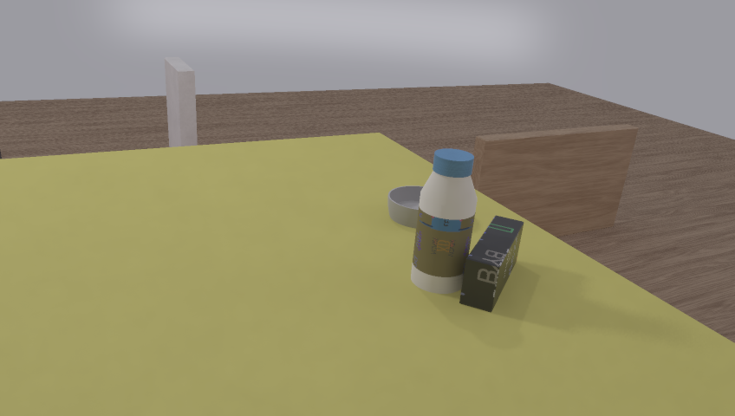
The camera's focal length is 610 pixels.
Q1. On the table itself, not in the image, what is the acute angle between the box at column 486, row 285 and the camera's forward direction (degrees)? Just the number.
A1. 22

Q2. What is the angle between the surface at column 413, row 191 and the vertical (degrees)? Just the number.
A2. 5

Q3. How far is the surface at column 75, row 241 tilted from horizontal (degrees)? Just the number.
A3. 0

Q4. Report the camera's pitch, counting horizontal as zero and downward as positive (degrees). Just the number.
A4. 23

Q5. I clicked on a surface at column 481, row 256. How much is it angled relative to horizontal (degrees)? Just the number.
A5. 0

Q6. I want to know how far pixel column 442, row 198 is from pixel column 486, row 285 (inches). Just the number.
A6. 3

